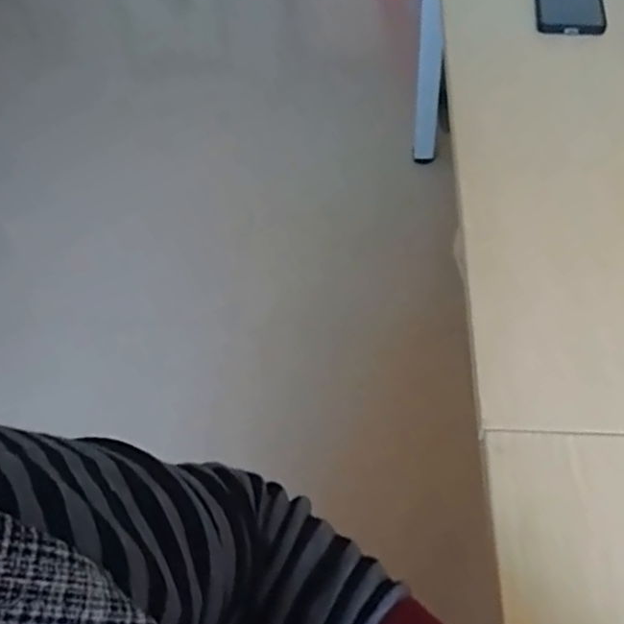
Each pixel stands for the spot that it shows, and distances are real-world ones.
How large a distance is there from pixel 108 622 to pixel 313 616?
163mm

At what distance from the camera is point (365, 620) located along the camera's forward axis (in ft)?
1.054

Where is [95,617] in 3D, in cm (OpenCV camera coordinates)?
(-6.1, 8.6, 18.4)

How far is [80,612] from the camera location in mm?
181

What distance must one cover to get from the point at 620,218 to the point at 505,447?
0.922ft

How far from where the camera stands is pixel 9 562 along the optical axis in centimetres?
16.9

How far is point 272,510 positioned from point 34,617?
194mm

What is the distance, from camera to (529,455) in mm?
421

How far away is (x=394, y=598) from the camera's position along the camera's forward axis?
0.334 m

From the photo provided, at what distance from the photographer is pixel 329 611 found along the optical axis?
0.324 m

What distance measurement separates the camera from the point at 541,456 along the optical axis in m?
0.421

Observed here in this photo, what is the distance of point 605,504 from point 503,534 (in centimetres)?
7.0

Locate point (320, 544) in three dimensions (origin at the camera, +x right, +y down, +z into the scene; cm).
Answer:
(0.5, 12.4, 34.6)

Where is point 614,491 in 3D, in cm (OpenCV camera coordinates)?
(19.4, 11.4, 41.0)

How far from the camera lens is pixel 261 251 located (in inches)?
94.97

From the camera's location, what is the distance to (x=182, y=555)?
0.272 metres
